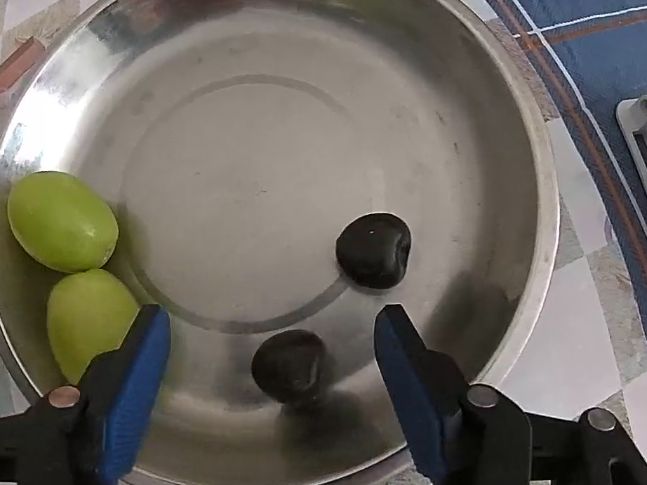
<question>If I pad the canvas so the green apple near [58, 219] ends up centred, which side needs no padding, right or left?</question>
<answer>Right</answer>
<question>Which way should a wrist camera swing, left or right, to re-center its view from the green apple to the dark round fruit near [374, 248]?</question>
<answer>Right</answer>
